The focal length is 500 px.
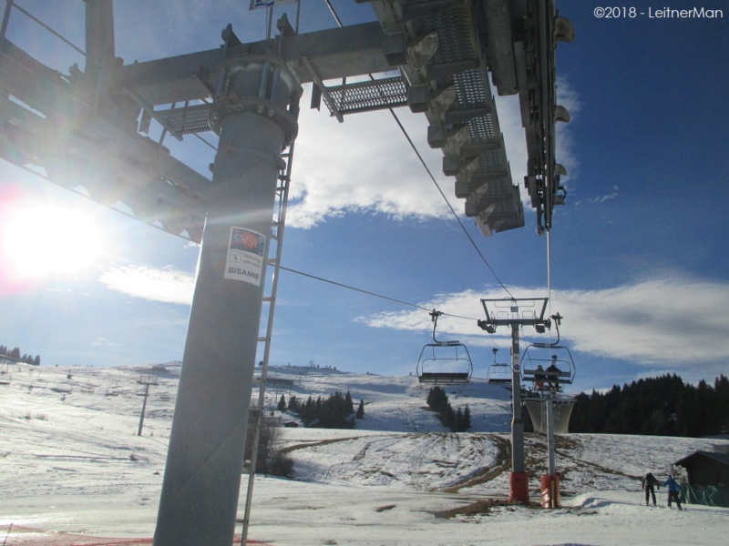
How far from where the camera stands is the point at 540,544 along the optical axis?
11289 mm

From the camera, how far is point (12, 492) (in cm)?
1883

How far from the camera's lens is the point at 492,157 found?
6207 mm

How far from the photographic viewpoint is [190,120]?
22.6 ft

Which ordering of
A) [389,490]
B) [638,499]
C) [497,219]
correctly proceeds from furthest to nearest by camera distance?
[389,490] → [638,499] → [497,219]

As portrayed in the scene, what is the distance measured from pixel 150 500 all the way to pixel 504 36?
20379mm

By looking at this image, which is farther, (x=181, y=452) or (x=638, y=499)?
(x=638, y=499)

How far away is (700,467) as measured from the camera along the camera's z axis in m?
36.4

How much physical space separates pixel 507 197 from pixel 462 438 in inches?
2382

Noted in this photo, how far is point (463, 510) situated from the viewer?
69.3ft

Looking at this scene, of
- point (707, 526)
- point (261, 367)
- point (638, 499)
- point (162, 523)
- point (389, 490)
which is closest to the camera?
point (162, 523)

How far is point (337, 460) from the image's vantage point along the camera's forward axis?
50.7 m

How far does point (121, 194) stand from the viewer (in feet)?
26.6

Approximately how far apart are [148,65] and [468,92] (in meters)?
3.70

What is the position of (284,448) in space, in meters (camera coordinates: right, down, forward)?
(-8.98, 19.75, 56.25)

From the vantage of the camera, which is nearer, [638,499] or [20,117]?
[20,117]

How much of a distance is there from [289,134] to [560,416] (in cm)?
2162

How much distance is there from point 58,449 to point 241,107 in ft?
127

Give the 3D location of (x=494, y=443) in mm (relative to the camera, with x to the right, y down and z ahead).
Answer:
(15296, 20126, 58844)

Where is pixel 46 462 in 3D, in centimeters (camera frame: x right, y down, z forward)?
(-1786, 1068, 2809)

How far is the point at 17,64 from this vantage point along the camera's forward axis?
5.64 m

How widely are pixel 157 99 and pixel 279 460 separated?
1651 inches

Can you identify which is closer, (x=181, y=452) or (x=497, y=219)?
(x=181, y=452)
